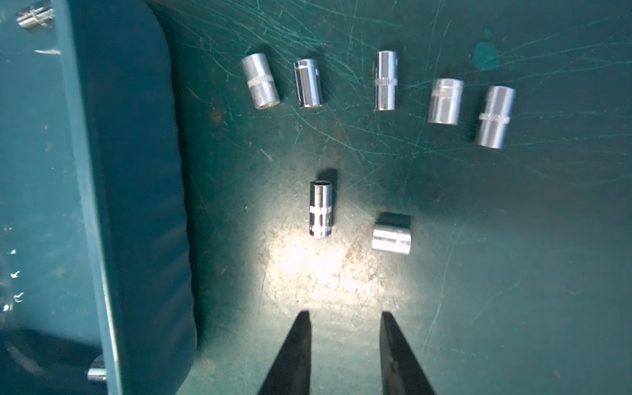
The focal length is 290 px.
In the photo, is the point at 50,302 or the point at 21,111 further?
the point at 50,302

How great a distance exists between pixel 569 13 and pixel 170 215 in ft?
0.675

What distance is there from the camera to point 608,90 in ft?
0.388

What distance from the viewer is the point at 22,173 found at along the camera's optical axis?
19.1 cm

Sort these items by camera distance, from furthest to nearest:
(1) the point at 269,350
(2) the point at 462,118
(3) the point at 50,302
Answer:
(3) the point at 50,302 > (1) the point at 269,350 > (2) the point at 462,118

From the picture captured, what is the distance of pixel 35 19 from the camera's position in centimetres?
16.7

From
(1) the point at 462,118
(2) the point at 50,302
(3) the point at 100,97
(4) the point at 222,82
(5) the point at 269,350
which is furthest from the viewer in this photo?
(2) the point at 50,302

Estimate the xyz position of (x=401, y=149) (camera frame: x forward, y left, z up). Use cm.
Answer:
(14.2, -4.4, 2.3)

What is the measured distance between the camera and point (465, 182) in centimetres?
13.9

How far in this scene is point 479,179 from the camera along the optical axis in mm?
137

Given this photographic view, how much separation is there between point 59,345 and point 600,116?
0.337 metres

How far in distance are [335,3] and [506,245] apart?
0.141 meters

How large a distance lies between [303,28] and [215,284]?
14.2cm

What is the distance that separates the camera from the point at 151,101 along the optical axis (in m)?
0.134

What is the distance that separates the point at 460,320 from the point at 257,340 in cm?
11.6

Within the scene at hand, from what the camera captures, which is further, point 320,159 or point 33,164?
point 33,164

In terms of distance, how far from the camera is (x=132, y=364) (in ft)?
0.399

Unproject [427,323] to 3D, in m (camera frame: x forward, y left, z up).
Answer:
(0.157, -0.061, -0.063)

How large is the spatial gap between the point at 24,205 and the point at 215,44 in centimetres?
15.7

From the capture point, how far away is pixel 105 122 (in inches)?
4.20

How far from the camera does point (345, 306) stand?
0.165 metres

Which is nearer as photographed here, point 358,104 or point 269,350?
point 358,104

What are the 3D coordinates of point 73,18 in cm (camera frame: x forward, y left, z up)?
(9.5, 7.8, 5.4)
